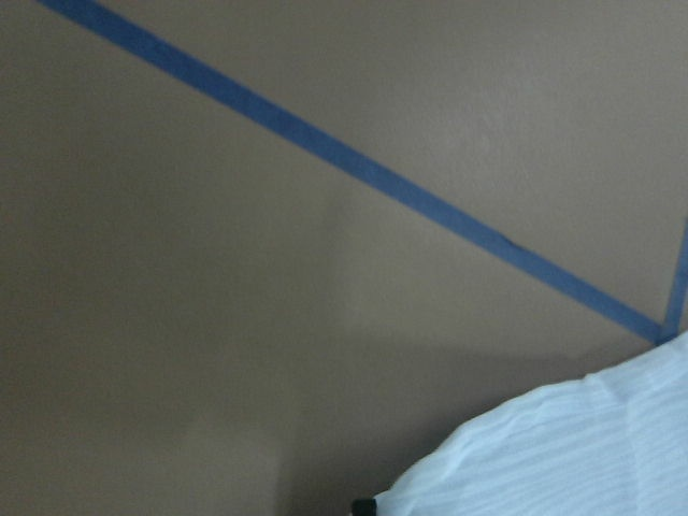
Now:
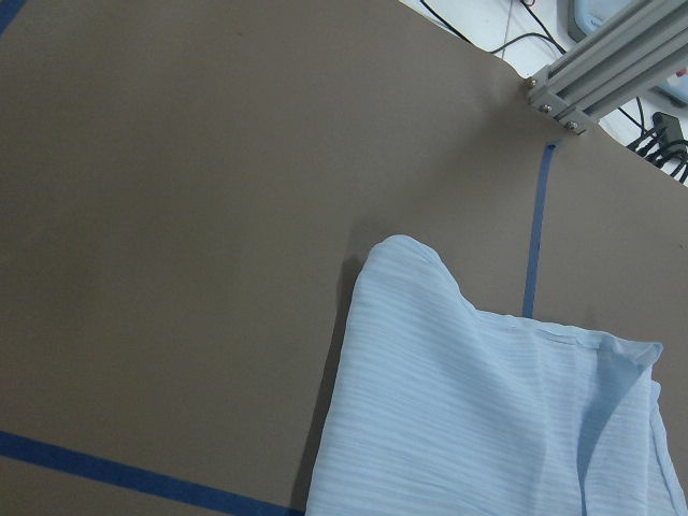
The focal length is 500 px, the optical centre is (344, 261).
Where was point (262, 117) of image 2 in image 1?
out of view
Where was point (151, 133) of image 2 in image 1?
out of view
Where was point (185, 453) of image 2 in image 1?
[282, 72]
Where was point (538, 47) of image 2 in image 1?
out of view
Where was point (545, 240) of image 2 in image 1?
out of view
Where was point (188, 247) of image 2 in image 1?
out of view
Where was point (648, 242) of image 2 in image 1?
out of view
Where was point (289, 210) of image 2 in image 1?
out of view
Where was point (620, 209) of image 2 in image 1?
out of view
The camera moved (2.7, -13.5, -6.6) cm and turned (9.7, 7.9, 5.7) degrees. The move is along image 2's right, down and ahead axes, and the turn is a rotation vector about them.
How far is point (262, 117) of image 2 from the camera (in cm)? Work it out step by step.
Same point in image 1: out of view, so can't triangulate
Depth by eye ≈ 33.8 cm
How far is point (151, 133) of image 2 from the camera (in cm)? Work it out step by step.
Same point in image 1: out of view, so can't triangulate
Depth by eye ≈ 30.2 cm
